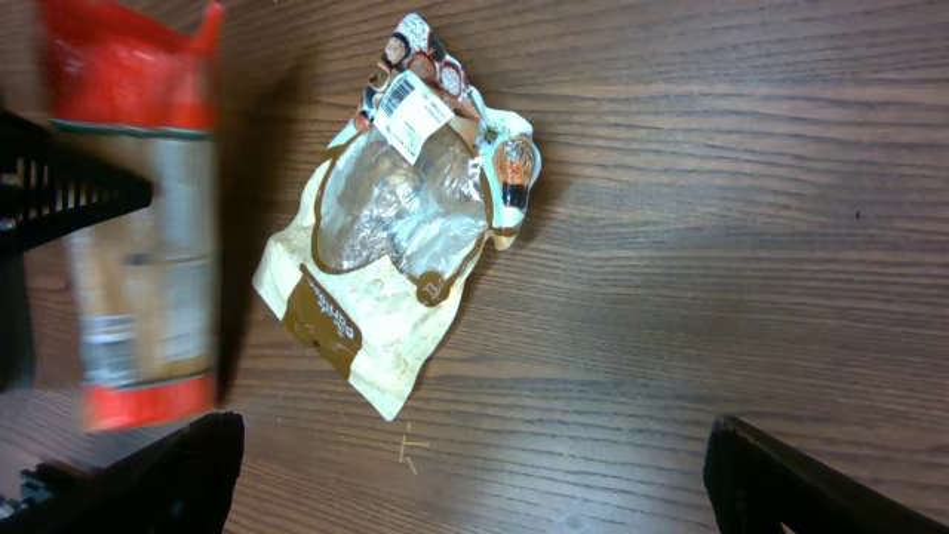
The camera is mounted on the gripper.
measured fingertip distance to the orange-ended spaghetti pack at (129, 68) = 11.3 inches
